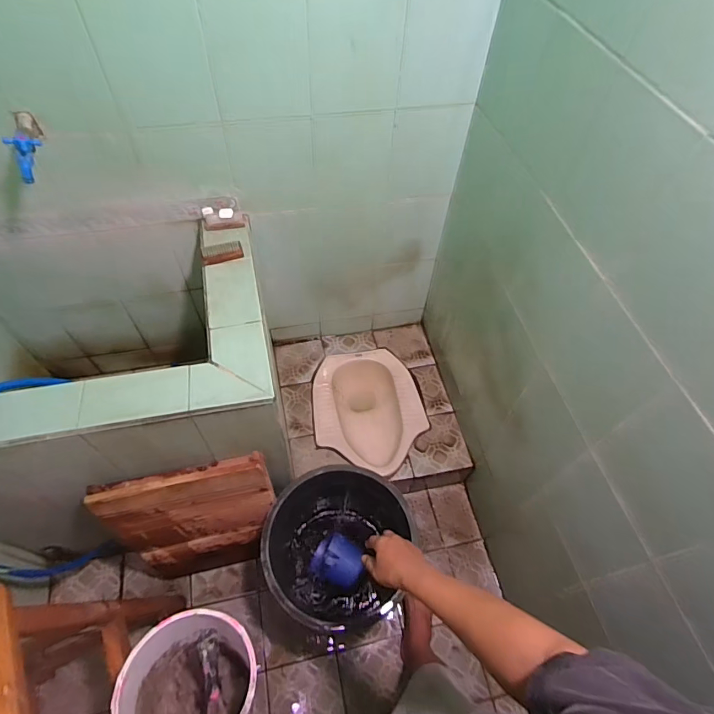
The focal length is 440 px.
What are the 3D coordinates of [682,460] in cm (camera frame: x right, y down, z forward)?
(49.7, 15.7, 67.5)

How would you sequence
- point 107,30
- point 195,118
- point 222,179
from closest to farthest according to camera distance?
point 107,30
point 195,118
point 222,179

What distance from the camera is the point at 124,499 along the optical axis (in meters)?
1.000

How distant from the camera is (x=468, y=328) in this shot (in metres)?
1.397

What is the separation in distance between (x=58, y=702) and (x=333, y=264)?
160.6 cm

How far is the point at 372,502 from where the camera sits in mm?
1401

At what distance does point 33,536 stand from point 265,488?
2.633 ft

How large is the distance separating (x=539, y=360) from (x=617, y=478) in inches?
11.26

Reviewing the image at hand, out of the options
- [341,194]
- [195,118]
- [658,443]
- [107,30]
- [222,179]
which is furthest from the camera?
[341,194]

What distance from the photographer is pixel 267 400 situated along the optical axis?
893mm

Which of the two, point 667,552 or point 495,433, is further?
point 495,433

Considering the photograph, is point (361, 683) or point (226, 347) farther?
point (361, 683)

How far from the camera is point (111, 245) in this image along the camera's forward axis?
48.07 inches

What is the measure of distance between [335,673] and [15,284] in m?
1.476

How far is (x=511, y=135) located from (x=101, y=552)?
1741 millimetres

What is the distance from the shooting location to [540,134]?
2.835 feet

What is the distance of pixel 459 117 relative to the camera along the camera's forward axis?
1.117 m

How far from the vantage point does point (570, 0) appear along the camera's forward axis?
0.790 metres

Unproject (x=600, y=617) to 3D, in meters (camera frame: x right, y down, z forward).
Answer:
(0.511, 0.548, 0.930)

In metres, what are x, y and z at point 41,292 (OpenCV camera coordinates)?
(-0.920, -0.187, 1.288)

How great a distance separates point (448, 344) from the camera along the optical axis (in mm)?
1581

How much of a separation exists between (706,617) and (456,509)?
94.0 centimetres

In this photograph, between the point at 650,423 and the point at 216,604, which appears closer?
the point at 650,423
